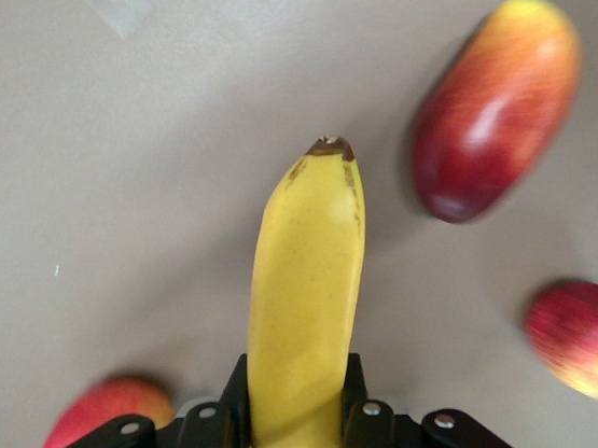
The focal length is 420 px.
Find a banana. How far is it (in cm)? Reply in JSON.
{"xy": [309, 247], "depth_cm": 12.9}
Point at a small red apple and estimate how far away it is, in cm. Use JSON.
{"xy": [113, 397], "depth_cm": 26.2}
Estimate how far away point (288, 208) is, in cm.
13.3
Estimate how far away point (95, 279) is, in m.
0.263
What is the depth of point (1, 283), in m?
0.256
